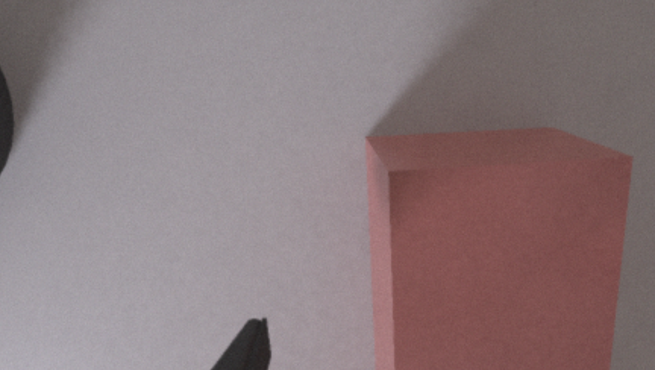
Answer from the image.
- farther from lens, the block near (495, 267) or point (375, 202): Point (375, 202)
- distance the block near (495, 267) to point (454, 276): 1.0 centimeters
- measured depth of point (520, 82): 16.9 centimeters
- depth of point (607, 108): 17.2 centimeters
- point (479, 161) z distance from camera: 13.2 centimeters
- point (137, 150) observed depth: 16.9 centimeters
